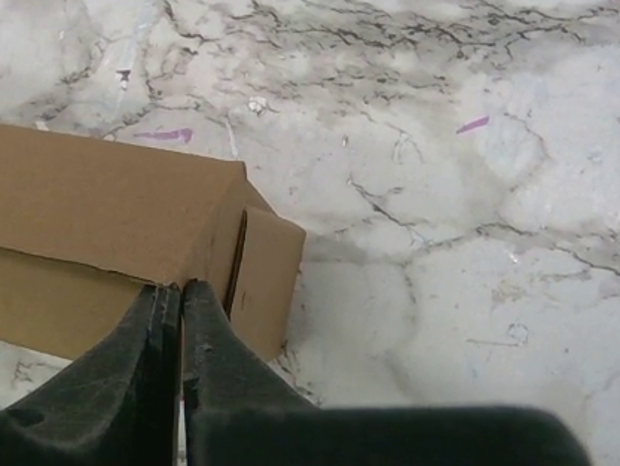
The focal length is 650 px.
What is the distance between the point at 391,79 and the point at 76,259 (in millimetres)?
154

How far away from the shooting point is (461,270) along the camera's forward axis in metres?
0.25

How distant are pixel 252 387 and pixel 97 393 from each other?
0.065 ft

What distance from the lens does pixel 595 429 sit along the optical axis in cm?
24.1

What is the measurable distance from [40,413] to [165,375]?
0.092 feet

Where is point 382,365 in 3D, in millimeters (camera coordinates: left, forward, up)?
(-26, 252, -50)

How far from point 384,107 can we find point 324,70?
0.03 m

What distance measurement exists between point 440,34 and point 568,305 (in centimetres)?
10.8

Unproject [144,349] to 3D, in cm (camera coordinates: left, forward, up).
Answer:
(2.6, 9.8, -1.8)

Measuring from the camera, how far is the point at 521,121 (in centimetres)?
24.7

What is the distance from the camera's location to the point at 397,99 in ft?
0.83

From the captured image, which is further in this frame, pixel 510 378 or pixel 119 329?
pixel 510 378

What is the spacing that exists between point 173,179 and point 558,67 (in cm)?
15.4

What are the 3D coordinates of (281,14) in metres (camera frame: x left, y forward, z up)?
(0.012, 0.262, 0.089)

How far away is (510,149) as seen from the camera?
0.25 m

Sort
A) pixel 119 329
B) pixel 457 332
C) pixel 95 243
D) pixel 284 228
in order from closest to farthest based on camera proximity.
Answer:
pixel 119 329 < pixel 95 243 < pixel 284 228 < pixel 457 332

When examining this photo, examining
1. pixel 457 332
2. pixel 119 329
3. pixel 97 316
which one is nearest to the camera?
pixel 119 329

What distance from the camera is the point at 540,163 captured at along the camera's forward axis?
0.25 m

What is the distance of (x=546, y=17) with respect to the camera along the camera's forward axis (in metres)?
0.25

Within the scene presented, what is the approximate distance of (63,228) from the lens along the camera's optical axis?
15.0 centimetres

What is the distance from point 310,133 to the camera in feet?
0.85

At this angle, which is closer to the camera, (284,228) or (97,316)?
(97,316)
